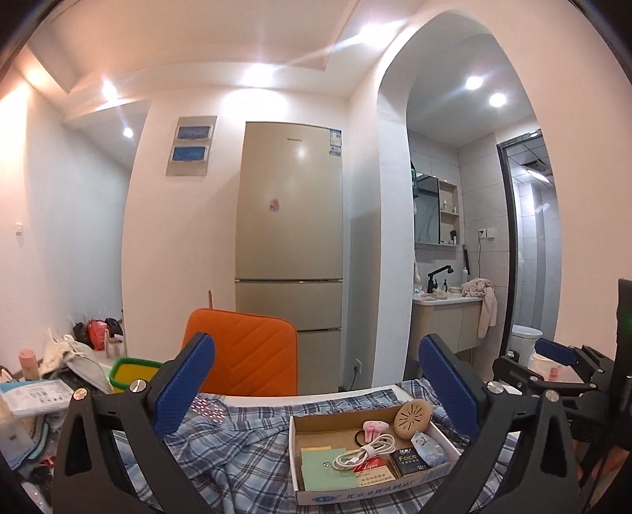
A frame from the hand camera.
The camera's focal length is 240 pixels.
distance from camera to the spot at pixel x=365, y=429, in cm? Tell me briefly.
36 cm.
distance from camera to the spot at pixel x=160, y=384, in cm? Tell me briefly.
7 cm.
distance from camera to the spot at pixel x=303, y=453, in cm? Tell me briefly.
29 cm.
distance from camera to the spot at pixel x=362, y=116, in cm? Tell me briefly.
151 cm.
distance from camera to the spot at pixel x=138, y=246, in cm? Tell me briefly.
138 cm.
